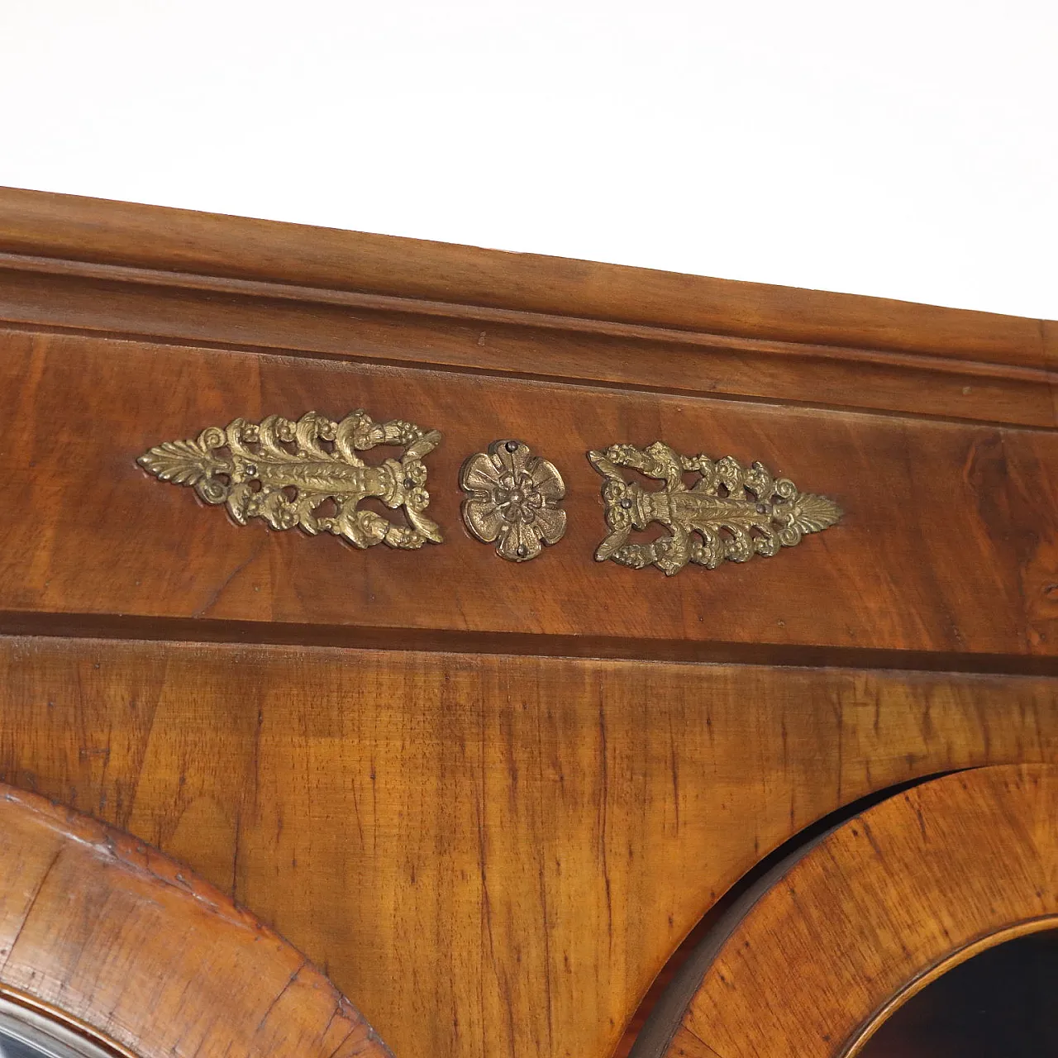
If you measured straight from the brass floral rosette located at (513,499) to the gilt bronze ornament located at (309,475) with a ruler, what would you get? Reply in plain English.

The distance is about 7.4cm.

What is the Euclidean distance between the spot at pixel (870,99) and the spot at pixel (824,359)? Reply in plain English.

Approximately 17.9cm.

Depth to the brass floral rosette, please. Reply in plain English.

Roughly 66.8cm from the viewpoint.

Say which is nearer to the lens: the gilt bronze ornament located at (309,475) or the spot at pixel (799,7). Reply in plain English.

The gilt bronze ornament located at (309,475) is the nearer one.

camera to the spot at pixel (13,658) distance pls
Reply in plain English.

Close to 61.4cm.

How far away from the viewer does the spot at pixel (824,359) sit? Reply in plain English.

The camera is 71.4cm from the spot at pixel (824,359).

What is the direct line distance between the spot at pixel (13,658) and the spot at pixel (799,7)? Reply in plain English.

Around 45.2cm.

